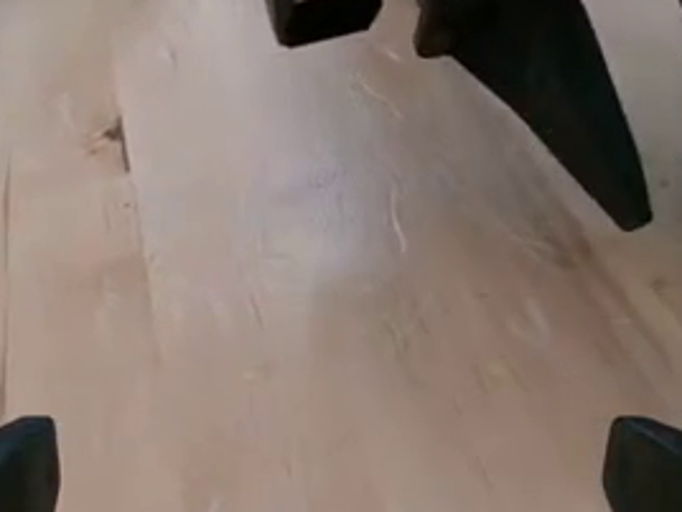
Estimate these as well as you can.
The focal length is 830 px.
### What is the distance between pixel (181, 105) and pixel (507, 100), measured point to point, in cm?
About 13.6 cm.

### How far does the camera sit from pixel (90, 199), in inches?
Close to 10.9 in.

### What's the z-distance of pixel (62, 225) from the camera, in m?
Its depth is about 0.269 m.

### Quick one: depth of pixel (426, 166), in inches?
It's 10.7 in away.

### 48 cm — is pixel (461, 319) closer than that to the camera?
yes

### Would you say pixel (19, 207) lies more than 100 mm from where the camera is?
yes

